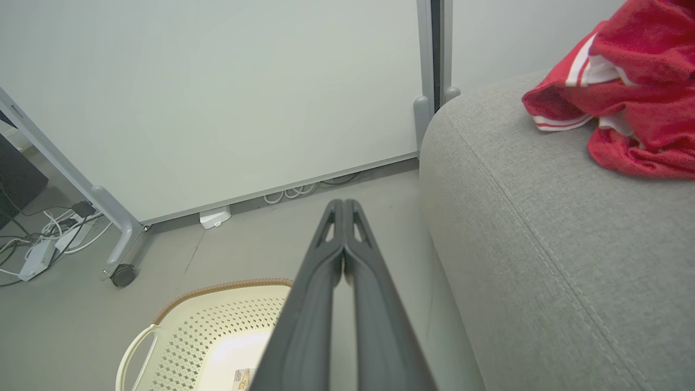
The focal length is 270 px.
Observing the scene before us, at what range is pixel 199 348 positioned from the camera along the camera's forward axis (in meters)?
0.512

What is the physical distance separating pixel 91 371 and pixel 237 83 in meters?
0.741

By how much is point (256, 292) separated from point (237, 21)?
1.754 ft

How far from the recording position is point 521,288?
0.210 metres

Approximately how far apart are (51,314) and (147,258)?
0.304 metres

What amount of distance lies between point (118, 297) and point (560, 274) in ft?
3.228

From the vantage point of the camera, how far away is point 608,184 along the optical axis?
7.98 inches

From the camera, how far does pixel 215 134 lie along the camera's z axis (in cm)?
68.0

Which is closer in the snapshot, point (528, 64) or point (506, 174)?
point (506, 174)

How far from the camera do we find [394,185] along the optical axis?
2.673 feet

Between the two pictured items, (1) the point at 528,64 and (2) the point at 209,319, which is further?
(1) the point at 528,64

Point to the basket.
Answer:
(217,326)

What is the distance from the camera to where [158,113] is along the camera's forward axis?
2.070ft

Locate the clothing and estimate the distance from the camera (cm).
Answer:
(624, 109), 20.5 cm

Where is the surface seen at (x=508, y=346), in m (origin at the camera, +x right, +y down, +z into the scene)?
(0.141, 0.133, 0.224)

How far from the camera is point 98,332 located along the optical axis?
0.649 metres

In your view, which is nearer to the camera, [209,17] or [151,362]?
[151,362]

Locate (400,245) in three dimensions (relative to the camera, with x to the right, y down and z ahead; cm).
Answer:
(13.4, 12.6, 64.2)

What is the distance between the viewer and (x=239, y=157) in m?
0.730
